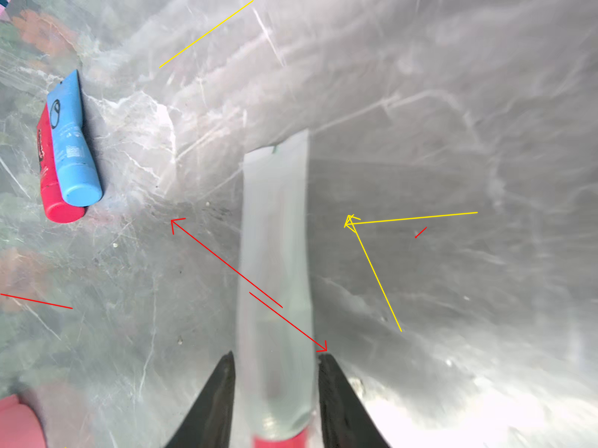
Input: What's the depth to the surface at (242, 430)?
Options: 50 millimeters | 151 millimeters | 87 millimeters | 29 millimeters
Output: 151 millimeters
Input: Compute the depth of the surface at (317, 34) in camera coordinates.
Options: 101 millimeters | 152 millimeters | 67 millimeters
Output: 152 millimeters
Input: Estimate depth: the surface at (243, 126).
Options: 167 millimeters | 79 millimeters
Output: 167 millimeters
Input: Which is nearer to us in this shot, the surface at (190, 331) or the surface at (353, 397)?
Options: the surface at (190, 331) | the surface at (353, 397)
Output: the surface at (353, 397)
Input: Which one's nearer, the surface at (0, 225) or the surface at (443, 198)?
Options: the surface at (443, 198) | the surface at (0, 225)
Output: the surface at (443, 198)
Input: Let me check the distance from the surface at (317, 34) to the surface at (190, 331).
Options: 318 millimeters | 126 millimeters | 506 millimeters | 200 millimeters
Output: 200 millimeters
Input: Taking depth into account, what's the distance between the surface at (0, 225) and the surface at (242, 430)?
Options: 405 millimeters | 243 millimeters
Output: 405 millimeters
